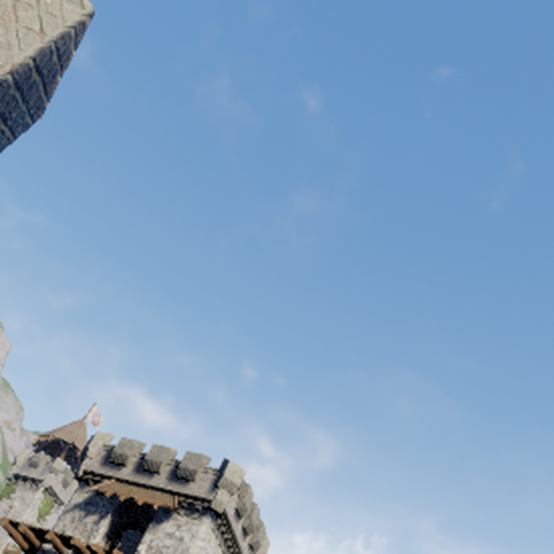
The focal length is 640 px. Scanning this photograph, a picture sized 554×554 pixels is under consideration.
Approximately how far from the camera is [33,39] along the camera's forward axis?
4422 millimetres

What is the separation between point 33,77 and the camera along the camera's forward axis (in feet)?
15.5

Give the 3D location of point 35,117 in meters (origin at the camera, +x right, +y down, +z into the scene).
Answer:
(-2.05, -1.37, 5.64)

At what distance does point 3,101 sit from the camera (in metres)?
4.51

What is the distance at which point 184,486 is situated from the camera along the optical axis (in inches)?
1665

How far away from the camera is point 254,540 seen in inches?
1832

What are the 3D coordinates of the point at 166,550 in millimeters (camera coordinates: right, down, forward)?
(-6606, 16554, 39789)

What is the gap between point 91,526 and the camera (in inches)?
1648

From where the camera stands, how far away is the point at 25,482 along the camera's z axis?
81.9m

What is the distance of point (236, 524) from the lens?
43878 mm

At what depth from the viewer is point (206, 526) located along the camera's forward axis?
133 feet
